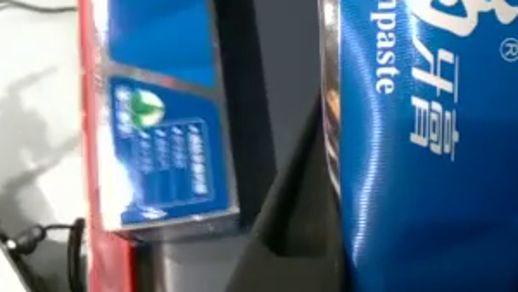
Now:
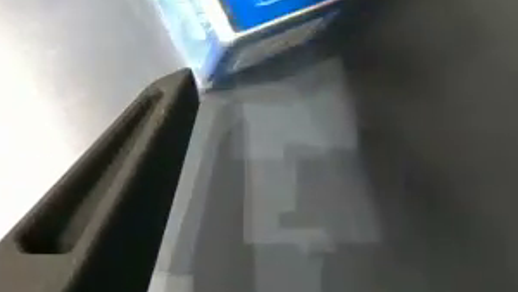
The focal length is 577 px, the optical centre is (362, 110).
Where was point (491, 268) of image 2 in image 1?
out of view
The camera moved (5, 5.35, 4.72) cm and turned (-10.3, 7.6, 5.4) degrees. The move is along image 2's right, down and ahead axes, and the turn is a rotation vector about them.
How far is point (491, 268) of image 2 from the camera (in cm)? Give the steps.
In image 1: out of view, so can't triangulate
Estimated depth ≈ 19.4 cm
